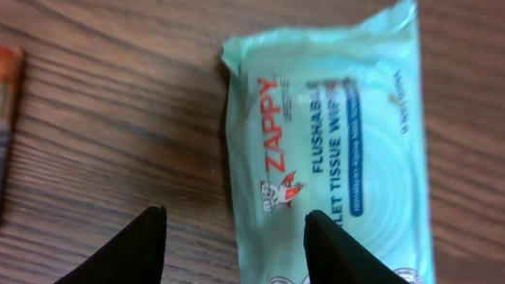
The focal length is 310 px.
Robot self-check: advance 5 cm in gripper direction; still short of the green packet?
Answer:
no
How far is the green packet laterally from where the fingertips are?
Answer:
Should be 2.9 cm right.
